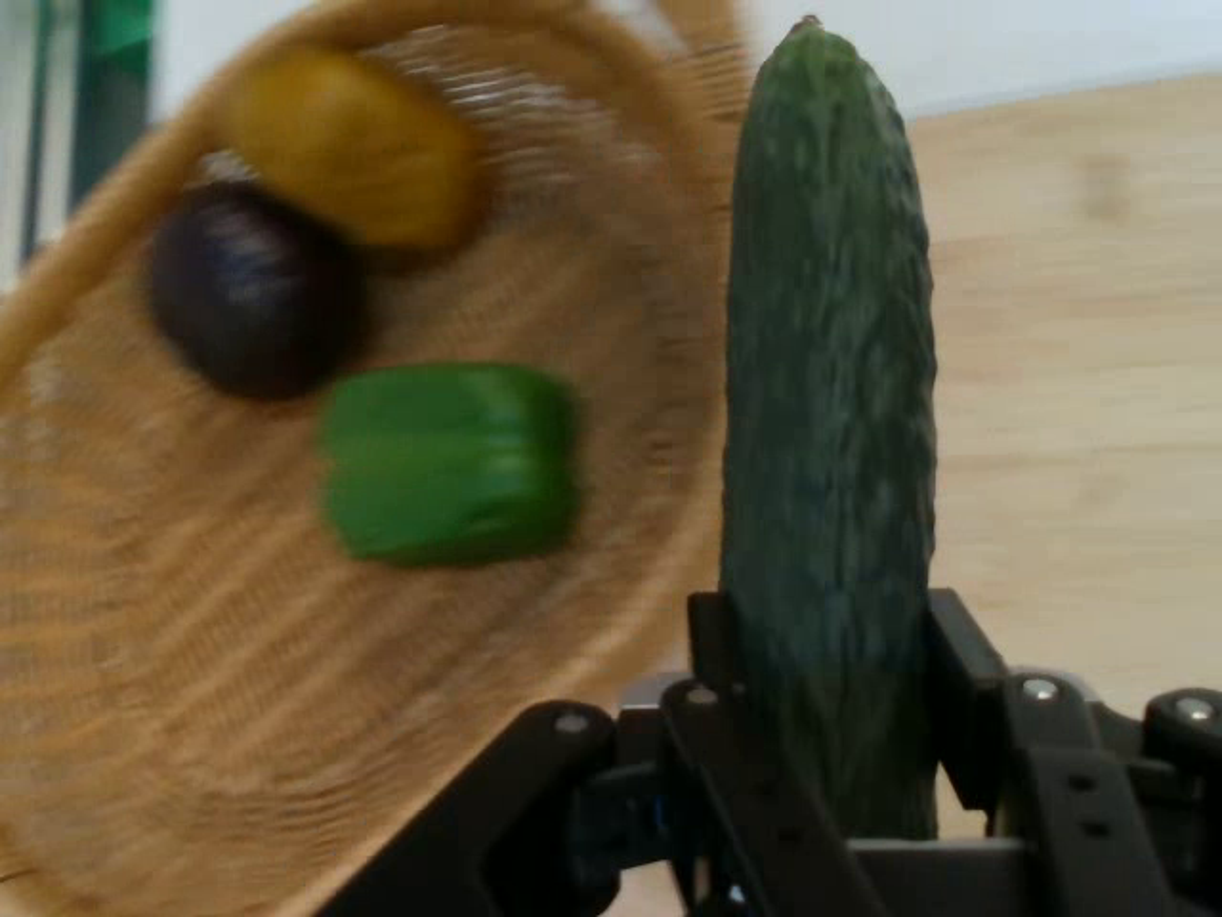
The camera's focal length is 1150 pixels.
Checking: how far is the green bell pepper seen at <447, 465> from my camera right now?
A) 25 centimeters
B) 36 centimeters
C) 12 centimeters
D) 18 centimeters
B
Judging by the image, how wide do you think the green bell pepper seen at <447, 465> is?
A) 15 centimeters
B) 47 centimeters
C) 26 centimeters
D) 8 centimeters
D
